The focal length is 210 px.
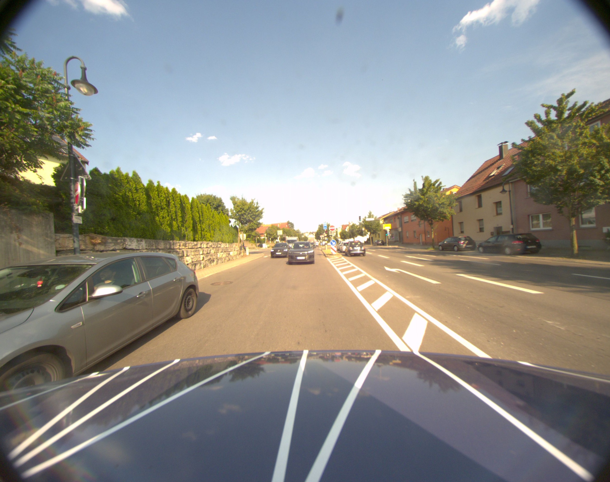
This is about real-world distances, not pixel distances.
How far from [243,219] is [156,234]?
707 inches

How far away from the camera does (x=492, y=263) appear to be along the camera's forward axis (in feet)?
40.9

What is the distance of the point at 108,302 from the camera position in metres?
2.60

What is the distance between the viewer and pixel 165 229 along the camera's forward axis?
11507 mm

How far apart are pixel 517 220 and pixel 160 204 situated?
27.1 meters

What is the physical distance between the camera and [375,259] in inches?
673

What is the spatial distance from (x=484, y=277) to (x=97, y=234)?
14.3m

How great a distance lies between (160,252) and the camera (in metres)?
10.4

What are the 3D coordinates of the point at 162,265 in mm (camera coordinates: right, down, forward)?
(-2830, 431, 4213)

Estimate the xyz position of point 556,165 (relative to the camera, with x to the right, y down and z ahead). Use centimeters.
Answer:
(1241, -386, 1061)

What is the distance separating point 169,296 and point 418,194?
2620 cm

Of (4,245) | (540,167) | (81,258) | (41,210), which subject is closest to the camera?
(4,245)

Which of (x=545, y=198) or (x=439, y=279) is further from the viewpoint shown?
(x=545, y=198)

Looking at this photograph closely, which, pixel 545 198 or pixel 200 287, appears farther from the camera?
pixel 545 198

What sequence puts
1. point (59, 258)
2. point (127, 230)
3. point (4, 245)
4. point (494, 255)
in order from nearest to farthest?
point (4, 245) < point (59, 258) < point (127, 230) < point (494, 255)

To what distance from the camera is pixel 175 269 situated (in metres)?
4.41

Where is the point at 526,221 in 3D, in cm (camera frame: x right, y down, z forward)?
(1829, -179, 1781)

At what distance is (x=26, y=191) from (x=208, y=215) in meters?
12.7

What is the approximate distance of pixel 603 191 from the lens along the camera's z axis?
10342mm

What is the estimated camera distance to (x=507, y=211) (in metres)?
19.4

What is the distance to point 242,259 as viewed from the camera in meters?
23.3

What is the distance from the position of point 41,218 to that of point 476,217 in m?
31.3
